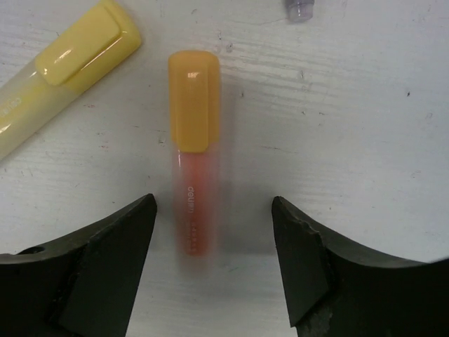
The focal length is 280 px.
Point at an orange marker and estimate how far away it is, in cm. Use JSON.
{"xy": [193, 70], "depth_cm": 12.1}
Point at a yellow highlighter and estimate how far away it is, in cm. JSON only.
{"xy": [105, 36], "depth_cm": 11.8}
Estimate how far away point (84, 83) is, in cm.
12.6
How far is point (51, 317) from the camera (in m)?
0.064
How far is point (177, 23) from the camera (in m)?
0.129
